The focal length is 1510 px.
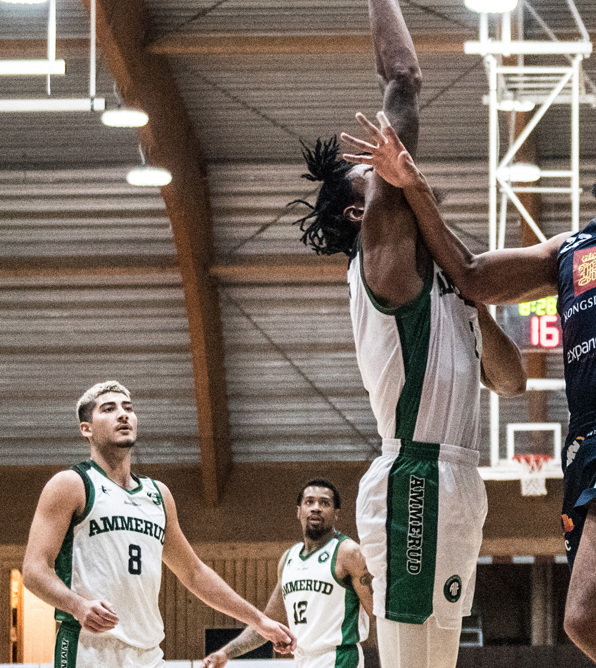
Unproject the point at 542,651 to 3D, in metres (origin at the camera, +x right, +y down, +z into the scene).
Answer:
(3.58, 4.65, 21.94)

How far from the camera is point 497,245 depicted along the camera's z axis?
17815mm

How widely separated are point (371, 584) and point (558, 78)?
15.9 meters

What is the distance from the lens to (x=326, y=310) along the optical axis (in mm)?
24400

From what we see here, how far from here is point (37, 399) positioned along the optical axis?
84.3 feet

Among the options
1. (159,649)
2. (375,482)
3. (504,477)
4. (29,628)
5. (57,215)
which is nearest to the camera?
(375,482)

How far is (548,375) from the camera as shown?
78.4ft

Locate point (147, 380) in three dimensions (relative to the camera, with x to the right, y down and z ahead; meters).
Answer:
(-2.49, 0.78, 25.27)

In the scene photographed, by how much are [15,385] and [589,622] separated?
2232cm

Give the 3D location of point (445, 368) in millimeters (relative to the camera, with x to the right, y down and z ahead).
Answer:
(433, 100, 4442)

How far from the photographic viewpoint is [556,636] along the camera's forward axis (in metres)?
26.0

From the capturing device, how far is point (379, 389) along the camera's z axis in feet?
14.7

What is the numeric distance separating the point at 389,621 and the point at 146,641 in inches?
80.0

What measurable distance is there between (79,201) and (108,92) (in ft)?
8.30

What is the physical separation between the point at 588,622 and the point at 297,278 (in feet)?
65.1

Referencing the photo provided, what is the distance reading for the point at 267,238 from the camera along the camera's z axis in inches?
940

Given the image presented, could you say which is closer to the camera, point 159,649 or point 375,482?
point 375,482

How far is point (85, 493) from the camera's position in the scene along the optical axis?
6092 millimetres

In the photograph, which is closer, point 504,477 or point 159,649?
point 159,649

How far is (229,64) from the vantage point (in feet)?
69.2

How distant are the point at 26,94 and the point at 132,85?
2552 mm

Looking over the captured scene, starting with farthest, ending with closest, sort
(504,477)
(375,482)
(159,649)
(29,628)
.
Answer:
(29,628)
(504,477)
(159,649)
(375,482)

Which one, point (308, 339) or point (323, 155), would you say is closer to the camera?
point (323, 155)
